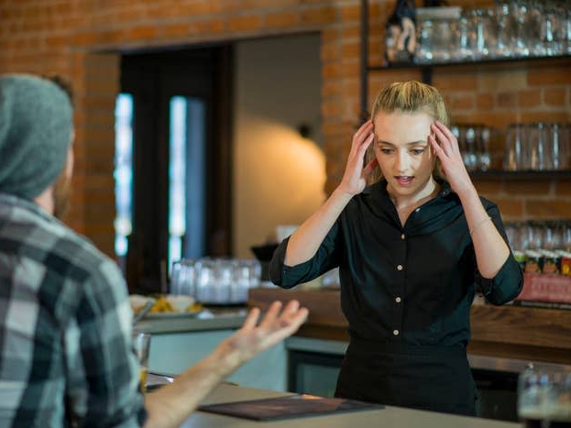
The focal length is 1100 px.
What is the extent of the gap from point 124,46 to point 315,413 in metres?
4.26

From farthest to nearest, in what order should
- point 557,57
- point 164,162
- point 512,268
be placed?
point 164,162 → point 557,57 → point 512,268

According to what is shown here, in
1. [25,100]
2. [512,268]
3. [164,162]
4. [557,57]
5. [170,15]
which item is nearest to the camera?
[25,100]

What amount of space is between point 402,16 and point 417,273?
222cm

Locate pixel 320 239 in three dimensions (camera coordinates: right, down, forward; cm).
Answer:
(8, 6, 250)

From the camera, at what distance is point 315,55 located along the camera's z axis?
8.13 m

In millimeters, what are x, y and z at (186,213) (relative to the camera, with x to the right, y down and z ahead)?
(-712, -7, 7884)

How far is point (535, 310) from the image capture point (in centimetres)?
324

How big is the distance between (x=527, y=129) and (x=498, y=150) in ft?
0.92

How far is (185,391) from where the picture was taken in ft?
5.37

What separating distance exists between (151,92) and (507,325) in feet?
15.4

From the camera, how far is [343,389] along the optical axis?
2.49m

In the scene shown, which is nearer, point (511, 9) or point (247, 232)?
point (511, 9)

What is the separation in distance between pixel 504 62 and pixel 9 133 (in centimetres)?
323

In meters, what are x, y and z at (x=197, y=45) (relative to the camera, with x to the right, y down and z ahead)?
(-0.46, -0.88, 5.72)

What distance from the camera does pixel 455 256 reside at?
95.7 inches

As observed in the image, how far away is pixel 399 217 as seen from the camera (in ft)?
8.24

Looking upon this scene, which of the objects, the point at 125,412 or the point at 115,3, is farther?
the point at 115,3

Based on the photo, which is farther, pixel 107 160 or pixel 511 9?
pixel 107 160

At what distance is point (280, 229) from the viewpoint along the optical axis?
431 cm

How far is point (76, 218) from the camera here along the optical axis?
6.09m

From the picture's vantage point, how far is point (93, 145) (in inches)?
241

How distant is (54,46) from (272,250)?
2.47m
